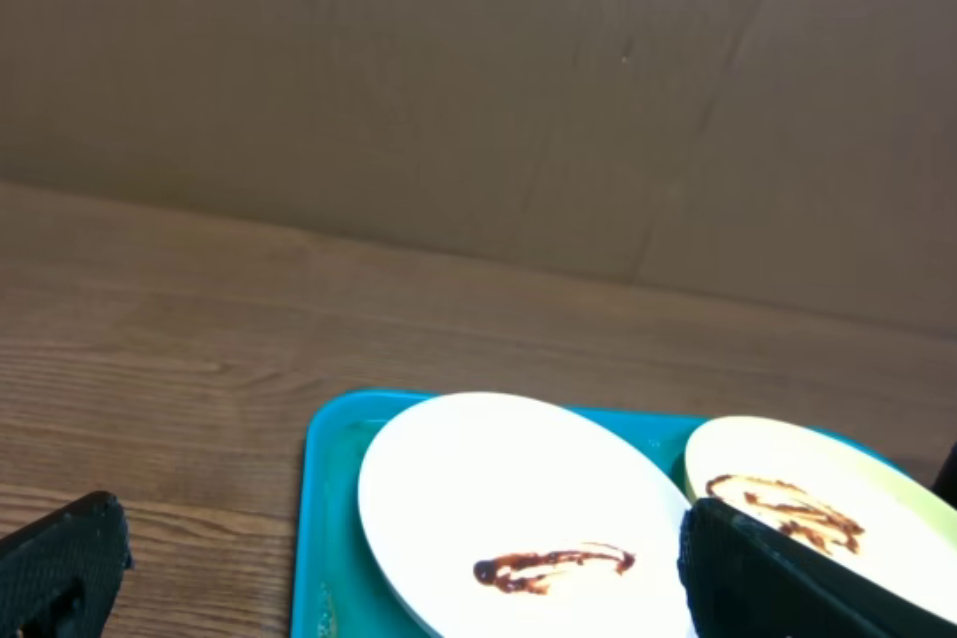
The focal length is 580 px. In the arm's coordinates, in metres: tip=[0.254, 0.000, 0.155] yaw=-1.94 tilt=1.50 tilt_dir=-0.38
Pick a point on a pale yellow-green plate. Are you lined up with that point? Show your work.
Pale yellow-green plate: at (911, 557)
Spot straight below the gripper: below the image
Gap right in the image ≈ 0.338 m
Gap up in the image ≈ 0.159 m
Image right, in the arm's axes = (cos(yaw), sin(yaw)) = (cos(-1.94), sin(-1.94)) = (-0.361, -0.933)
Image up, in the arm's axes = (-sin(yaw), cos(yaw)) = (0.933, -0.361)
Move = gap right × image right + gap up × image up = 0.338 × (-0.361, -0.933) + 0.159 × (0.933, -0.361) = (0.026, -0.373) m
Goal = tip + move = (0.254, 0.000) + (0.026, -0.373) = (0.280, -0.373) m
Length of the move = √(0.026² + (-0.373)²) = 0.374 m
Lined up (within 0.02 m)? 0.374 ≥ 0.02, so no
